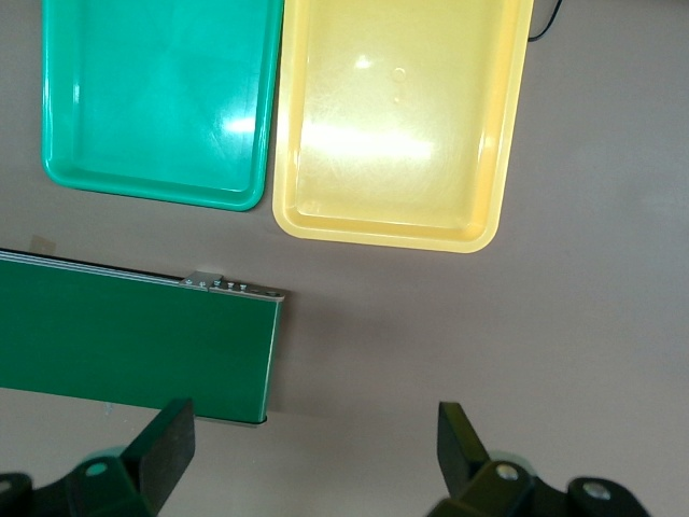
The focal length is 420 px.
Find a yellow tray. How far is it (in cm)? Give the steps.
Position in the image: (401, 88)
Edge pixels: (278, 111), (513, 127)
Span in the image = sqrt((513 - 278)**2 + (127 - 111)**2) = 236 px
Actual span ~ 26.5 cm
Distance from the camera = focal length * actual span / span in the image = 420 * 26.5 / 236 = 47.2 cm
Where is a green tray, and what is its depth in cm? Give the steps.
Position in the image: (158, 86)
Edge pixels: (43, 103), (272, 105)
Span in the image = sqrt((272 - 43)**2 + (105 - 103)**2) = 229 px
Actual span ~ 25.2 cm
Distance from the camera = focal length * actual span / span in the image = 420 * 25.2 / 229 = 46.2 cm
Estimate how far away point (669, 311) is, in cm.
53.9
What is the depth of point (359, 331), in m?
0.54
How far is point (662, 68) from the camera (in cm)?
48.4
